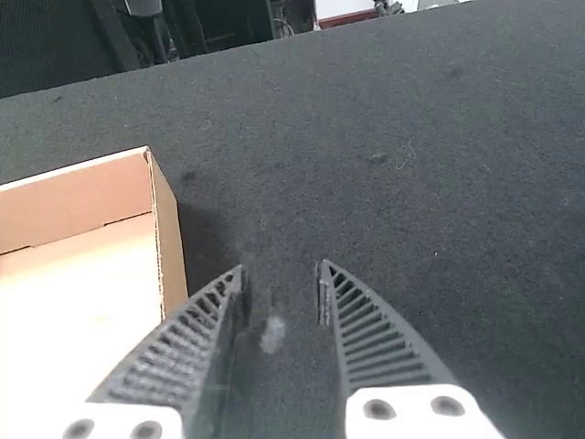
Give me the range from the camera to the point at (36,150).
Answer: 0.331 m, roughly.
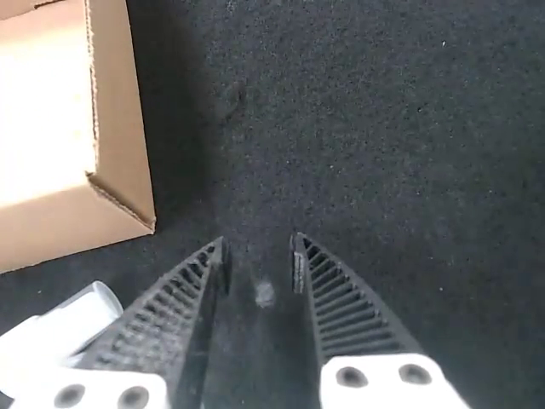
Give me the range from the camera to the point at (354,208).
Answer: 0.150 m, roughly.
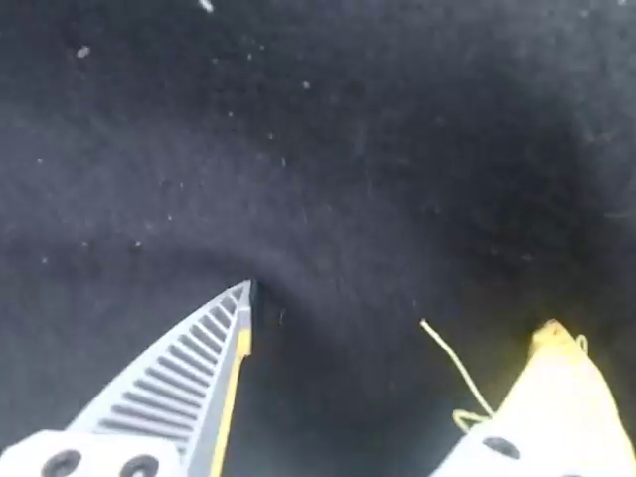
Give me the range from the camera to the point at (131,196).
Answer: 0.136 m, roughly.
